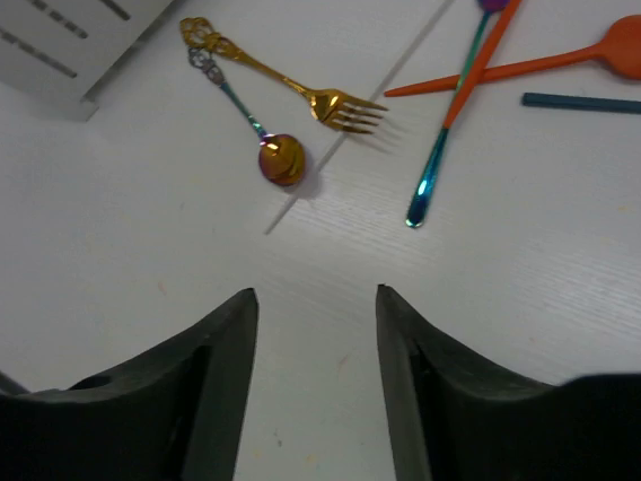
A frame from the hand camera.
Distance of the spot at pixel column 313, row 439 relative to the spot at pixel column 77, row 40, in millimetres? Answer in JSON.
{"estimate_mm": 331}
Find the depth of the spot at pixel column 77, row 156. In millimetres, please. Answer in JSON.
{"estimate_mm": 387}
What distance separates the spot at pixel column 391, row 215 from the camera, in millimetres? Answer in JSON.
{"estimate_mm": 296}
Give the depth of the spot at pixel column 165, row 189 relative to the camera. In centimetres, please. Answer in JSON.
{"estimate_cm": 35.5}
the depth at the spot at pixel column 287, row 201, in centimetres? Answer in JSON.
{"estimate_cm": 32.0}
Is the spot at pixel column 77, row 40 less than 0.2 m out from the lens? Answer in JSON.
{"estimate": false}
